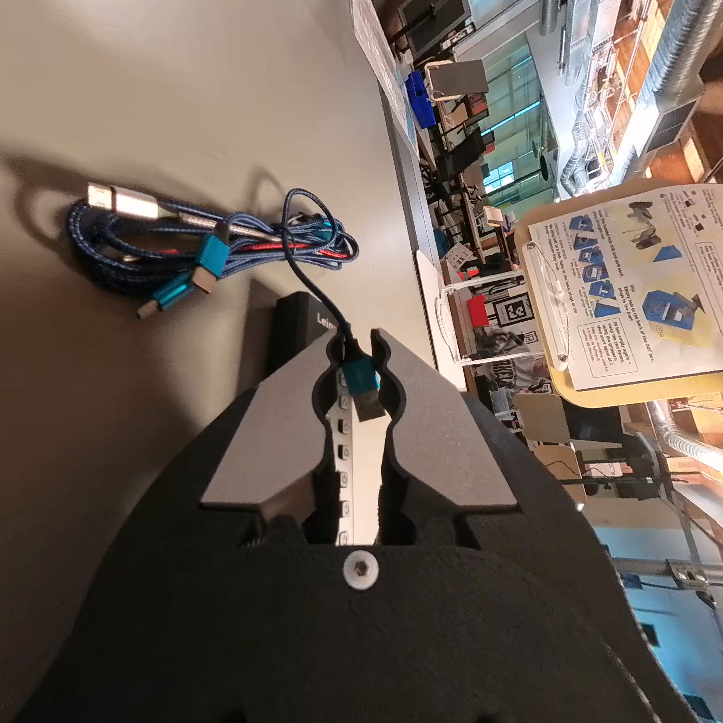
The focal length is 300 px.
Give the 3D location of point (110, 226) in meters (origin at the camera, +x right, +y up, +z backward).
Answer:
(-0.087, 0.047, -0.105)

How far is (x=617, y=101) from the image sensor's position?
4483 millimetres

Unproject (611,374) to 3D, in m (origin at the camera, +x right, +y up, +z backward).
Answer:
(0.360, -0.019, -0.437)

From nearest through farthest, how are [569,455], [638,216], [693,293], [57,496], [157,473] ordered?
1. [57,496]
2. [157,473]
3. [693,293]
4. [638,216]
5. [569,455]

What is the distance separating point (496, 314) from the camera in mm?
2823

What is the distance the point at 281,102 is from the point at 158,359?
0.23 meters

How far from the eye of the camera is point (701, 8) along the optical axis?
89.04 inches

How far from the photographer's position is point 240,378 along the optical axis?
0.477ft

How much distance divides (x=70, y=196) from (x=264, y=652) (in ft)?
0.46

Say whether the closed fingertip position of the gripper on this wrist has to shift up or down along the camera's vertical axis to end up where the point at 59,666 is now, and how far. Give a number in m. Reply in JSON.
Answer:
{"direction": "down", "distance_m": 0.057}

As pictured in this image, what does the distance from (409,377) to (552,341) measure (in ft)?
1.48

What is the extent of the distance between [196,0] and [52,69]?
128mm

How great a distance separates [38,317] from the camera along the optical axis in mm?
89

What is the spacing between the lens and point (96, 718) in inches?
1.44

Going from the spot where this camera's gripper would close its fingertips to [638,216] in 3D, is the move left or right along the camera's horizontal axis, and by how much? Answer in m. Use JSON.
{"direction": "right", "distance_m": 0.424}

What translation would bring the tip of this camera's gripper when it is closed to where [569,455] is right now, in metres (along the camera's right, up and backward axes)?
(1.247, -0.576, -1.663)

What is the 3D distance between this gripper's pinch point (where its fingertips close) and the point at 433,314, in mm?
348

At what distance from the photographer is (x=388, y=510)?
0.696ft

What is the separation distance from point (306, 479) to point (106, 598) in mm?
37

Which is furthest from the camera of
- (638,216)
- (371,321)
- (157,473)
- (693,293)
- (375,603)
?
(638,216)

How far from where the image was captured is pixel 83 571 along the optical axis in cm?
8.5

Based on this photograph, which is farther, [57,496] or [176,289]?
[176,289]

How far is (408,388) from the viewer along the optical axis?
99 mm

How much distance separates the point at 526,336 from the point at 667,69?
2.76m

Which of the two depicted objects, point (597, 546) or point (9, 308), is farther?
point (9, 308)

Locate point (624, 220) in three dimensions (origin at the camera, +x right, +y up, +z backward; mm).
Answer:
(404, 218, -467)
